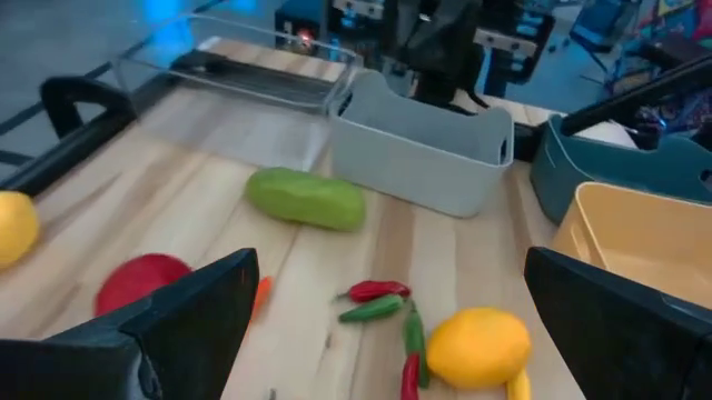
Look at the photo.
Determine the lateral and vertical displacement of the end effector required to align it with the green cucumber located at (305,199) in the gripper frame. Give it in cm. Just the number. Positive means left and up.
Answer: (+6.2, -5.6)
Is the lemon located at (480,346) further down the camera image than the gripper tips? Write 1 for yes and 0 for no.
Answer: 1
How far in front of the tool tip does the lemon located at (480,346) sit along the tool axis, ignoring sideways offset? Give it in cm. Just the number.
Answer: 10.0
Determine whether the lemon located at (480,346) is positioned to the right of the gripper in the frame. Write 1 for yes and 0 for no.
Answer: 1
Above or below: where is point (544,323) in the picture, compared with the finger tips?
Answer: below
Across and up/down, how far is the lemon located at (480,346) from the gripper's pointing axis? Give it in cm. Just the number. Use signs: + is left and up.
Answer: (-7.1, -11.9)
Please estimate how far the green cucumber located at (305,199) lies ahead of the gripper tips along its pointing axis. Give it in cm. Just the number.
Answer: 22.2
